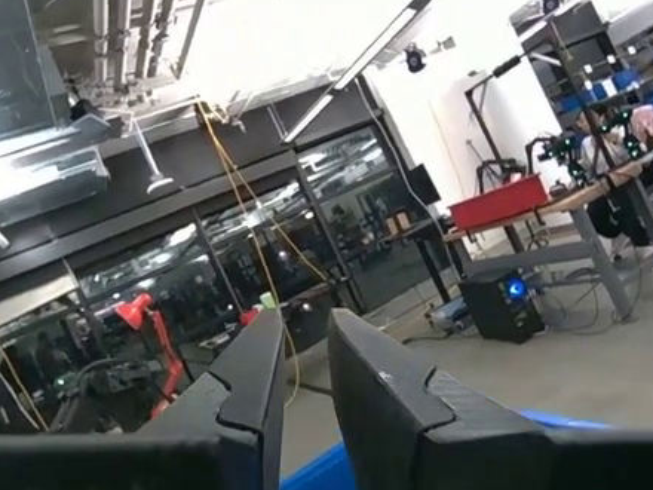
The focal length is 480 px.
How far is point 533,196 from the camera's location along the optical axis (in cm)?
349.3

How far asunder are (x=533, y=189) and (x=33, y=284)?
4.422 m

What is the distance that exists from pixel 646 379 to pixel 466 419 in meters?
3.038

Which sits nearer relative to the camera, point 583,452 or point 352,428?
point 583,452

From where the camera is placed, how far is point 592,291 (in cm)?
381.8

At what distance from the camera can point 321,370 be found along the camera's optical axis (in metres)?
4.855

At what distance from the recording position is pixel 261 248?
5.097 meters

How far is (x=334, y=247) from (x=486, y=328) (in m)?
1.931

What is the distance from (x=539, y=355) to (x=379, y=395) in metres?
3.602

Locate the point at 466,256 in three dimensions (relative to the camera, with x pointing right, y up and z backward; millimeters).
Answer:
(1178, -94, -4290)

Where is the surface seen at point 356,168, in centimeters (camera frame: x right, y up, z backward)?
(32.8, 86.6, -556.6)

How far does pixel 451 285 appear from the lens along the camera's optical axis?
5.070 m

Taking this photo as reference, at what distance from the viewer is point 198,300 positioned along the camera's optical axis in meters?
4.816

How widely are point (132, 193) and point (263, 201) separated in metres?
1.375

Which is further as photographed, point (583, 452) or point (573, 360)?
point (573, 360)

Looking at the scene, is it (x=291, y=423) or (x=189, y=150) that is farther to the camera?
(x=189, y=150)

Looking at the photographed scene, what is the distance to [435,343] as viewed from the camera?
14.319 feet

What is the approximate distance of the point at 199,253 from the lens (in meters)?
4.916

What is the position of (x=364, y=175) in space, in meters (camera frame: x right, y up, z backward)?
(0.410, 0.780, -5.565)

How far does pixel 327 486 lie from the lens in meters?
0.616

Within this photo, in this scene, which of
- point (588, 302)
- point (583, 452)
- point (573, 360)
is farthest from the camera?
point (588, 302)

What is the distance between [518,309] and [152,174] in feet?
11.995

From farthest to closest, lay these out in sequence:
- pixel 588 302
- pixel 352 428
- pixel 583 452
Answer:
pixel 588 302 → pixel 352 428 → pixel 583 452
